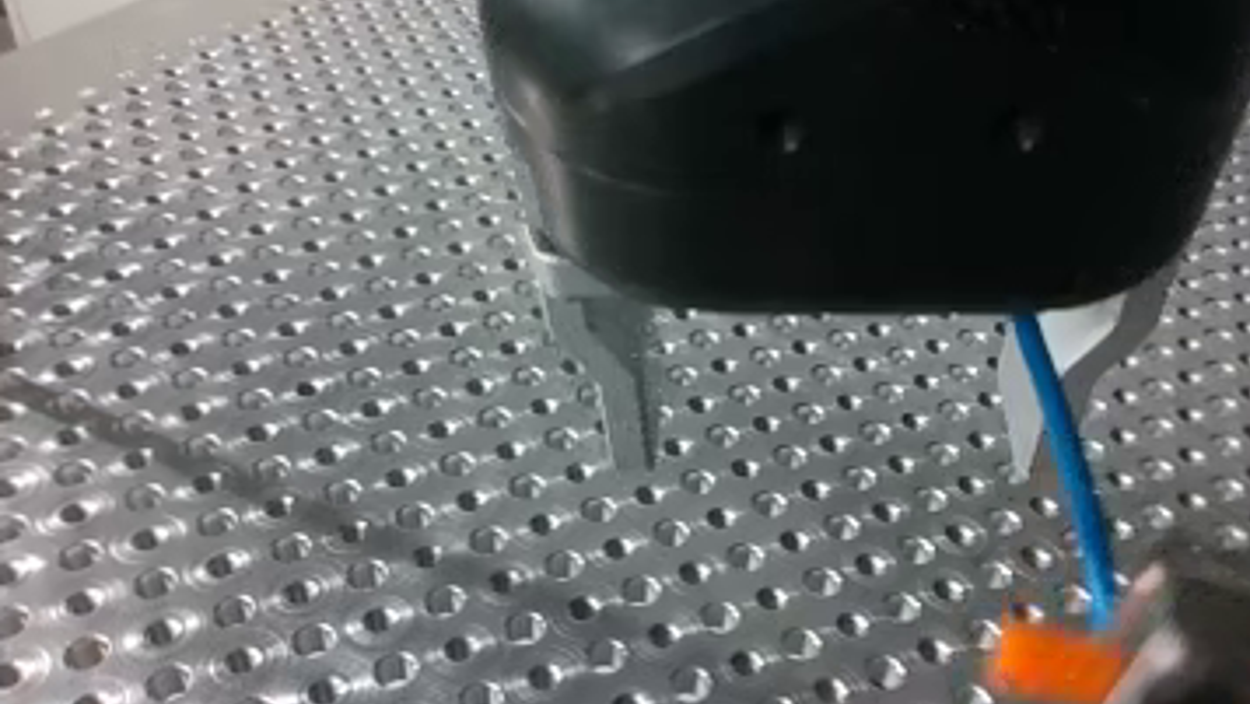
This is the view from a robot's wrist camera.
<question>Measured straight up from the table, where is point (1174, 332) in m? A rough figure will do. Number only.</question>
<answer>0.00</answer>
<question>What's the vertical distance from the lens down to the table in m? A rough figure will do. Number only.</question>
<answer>0.20</answer>
